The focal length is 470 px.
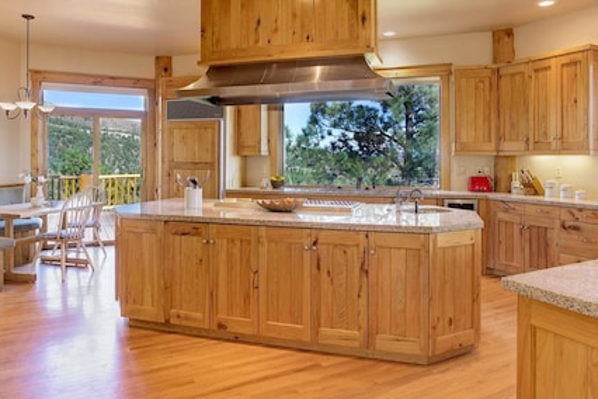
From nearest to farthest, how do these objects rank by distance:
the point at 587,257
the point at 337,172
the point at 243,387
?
the point at 243,387 → the point at 587,257 → the point at 337,172

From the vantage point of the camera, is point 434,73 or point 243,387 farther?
point 434,73

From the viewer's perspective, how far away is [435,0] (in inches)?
180

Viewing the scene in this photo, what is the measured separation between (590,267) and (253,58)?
9.64ft

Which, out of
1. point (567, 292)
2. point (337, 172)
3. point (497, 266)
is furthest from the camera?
point (337, 172)

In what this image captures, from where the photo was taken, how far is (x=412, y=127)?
20.0ft

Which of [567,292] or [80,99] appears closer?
[567,292]

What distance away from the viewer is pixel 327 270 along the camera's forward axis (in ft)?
9.95

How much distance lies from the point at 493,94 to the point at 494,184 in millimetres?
1083

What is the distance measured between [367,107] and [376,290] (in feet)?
12.2

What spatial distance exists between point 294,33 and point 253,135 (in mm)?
2876

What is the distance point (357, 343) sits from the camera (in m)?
2.99

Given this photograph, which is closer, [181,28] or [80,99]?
[181,28]

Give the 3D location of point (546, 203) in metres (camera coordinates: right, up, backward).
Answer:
(2.41, -0.03, -4.56)

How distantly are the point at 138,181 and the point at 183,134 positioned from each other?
5.87 feet

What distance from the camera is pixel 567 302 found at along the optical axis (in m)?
1.18

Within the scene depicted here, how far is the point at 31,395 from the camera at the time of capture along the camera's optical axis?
2532 millimetres

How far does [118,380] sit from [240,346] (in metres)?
0.82

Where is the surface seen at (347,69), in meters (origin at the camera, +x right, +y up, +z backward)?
(0.36, 0.97, -3.53)

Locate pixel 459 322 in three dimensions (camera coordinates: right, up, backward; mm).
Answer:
(1025, -783, -2998)

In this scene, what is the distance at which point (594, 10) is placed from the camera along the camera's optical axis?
15.5ft

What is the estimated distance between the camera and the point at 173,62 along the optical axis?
22.7 ft

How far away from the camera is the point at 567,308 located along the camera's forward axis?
1186 mm
